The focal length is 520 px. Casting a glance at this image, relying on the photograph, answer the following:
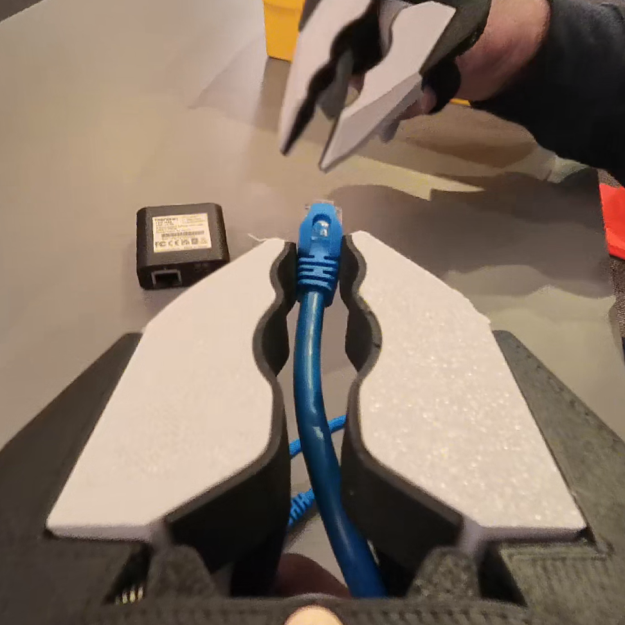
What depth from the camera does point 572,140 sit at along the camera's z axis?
0.35m

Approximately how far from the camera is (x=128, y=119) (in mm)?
408

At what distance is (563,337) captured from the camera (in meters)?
0.31

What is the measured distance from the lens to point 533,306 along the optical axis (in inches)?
12.76

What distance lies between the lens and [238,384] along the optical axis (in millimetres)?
84

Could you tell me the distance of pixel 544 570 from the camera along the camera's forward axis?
0.06 meters

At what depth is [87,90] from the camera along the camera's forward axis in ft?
1.40

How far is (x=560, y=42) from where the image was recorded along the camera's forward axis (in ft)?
1.00

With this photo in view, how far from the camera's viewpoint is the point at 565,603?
57 millimetres
